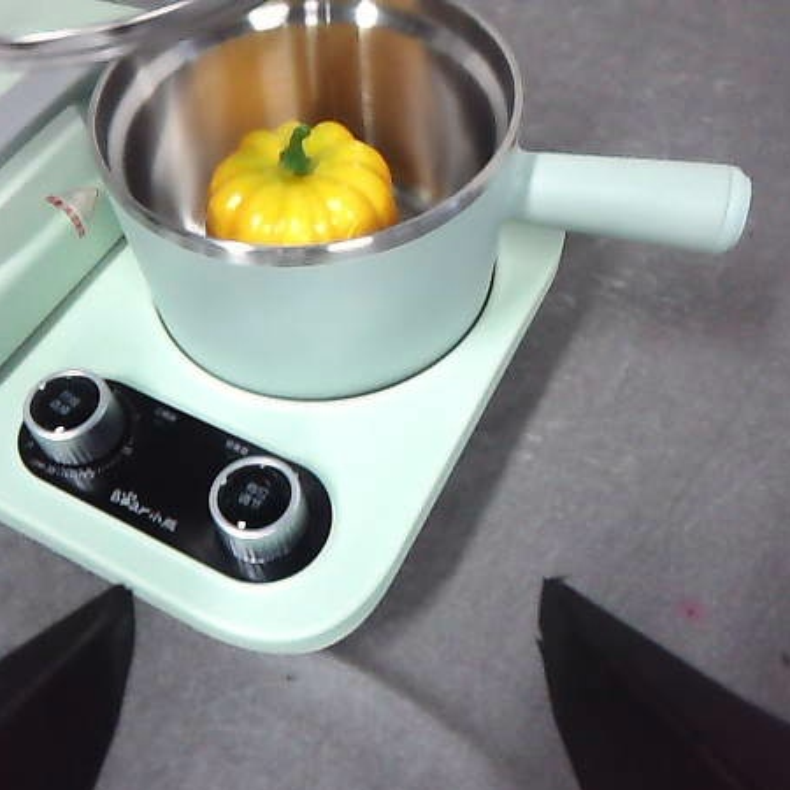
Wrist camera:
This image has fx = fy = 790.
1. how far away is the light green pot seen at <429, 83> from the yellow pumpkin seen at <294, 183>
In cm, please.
~6.7cm
